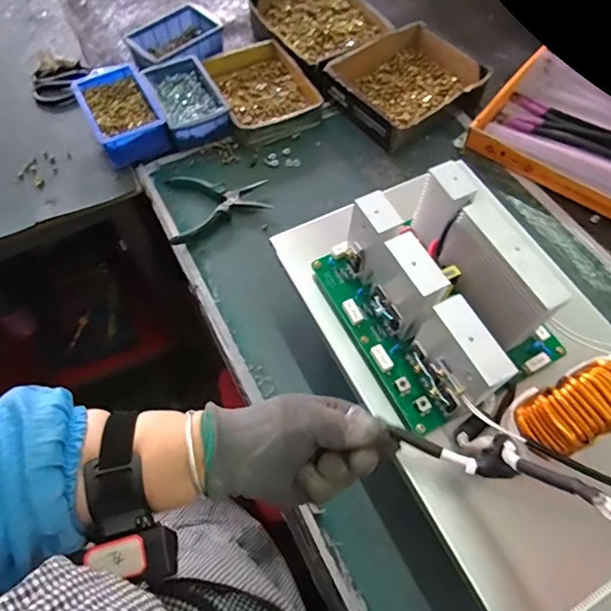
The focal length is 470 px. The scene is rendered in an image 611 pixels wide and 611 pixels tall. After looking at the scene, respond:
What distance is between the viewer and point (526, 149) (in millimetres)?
687

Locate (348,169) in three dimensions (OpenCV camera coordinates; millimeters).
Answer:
(65, -205, 702)

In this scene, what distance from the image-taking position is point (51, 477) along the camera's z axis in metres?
0.284

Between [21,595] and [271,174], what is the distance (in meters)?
0.589

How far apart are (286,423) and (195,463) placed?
0.069 meters

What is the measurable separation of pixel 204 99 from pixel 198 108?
2.4 cm

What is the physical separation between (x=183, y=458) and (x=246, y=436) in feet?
0.148

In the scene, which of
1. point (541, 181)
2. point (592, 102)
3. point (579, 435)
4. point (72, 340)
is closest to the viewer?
point (579, 435)

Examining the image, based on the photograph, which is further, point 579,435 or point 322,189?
point 322,189

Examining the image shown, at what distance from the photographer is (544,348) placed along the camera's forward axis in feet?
1.344

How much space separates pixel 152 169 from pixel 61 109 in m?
0.202

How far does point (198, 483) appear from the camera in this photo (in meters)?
0.332

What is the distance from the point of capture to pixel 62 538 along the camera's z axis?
30.0 centimetres

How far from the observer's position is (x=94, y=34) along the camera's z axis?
2.799ft

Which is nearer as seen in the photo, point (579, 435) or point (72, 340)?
point (579, 435)

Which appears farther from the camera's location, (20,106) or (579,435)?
(20,106)

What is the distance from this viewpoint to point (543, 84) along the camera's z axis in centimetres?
74.9

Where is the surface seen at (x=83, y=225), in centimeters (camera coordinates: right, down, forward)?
(-33.3, -12.0, 69.9)

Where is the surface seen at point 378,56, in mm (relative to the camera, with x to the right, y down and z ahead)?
(122, -414, 776)

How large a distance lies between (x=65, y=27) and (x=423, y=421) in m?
0.963

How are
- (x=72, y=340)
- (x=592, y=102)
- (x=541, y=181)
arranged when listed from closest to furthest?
(x=541, y=181), (x=592, y=102), (x=72, y=340)

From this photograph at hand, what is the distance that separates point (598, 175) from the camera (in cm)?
66.7

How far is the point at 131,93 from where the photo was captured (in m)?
0.719
